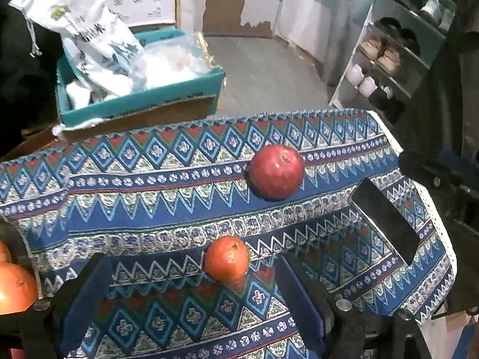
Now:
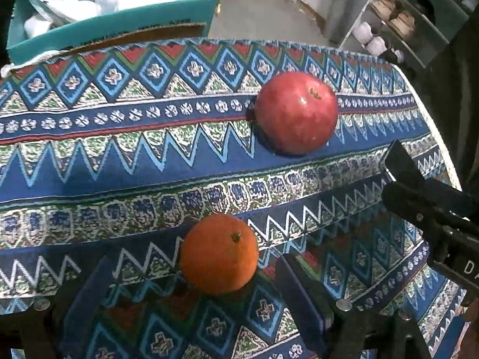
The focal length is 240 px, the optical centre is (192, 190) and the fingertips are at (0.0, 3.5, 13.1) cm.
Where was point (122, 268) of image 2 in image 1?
[170, 269]
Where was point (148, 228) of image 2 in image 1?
[185, 247]
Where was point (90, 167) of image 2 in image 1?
[148, 210]
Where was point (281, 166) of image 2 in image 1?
[267, 208]
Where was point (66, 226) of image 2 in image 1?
[136, 244]
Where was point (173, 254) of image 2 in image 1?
[200, 261]
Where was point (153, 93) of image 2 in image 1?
[183, 163]
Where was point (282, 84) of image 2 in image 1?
[264, 155]
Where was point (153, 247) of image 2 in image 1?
[188, 258]
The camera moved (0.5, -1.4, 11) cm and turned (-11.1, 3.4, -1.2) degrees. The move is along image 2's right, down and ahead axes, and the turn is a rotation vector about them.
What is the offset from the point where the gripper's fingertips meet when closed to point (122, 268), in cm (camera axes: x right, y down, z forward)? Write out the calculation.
In image 1: (170, 269)
Lens distortion: small
With the camera's turn undone = (170, 269) rotated by (11.1, -3.4, 1.2) degrees = (156, 220)
Disparity in y = 220 - 268 = -48 px
Pixels from centre = 220 - 190 = 30 px
Depth = (focal length · move down - pixels from centre · move ahead) / disparity = (240 · (-1.4) - 30 · 11) / (-48) = (-336 - 330) / (-48) = -666 / (-48) = 13.9 cm
Right of the camera ≈ -4.3 cm
Down from the camera ≈ 4.8 cm
From the fingertips = (right, down, depth) - fingertips = (-4.3, 4.8, 13.9) - (0.0, 3.5, 13.1) = (-4.3, 1.3, 0.8) cm
Would the fingertips close on that exact spot? maybe
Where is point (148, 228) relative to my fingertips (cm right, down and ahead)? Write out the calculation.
In image 1: (185, 247)
Lens distortion: small
With the camera's turn undone = (185, 247) rotated by (11.1, -3.4, 1.2) degrees = (170, 199)
Disparity in y = 199 - 228 = -29 px
Pixels from centre = 199 - 190 = 9 px
Depth = (focal length · move down - pixels from centre · move ahead) / disparity = (240 · (-1.4) - 9 · 11) / (-29) = (-336 - 99) / (-29) = -435 / (-29) = 15.0 cm
Right of the camera = (x - centre x) · depth / focal length = (148 - 192) · 15.0 / 240 = -2.8 cm
Down from the camera = (y - centre y) · depth / focal length = (228 - 190) · 15.0 / 240 = 2.4 cm
From the fingertips = (right, down, depth) - fingertips = (-2.8, 2.4, 15.0) - (0.0, 3.5, 13.1) = (-2.8, -1.1, 1.9) cm
Would the fingertips close on that exact spot? no
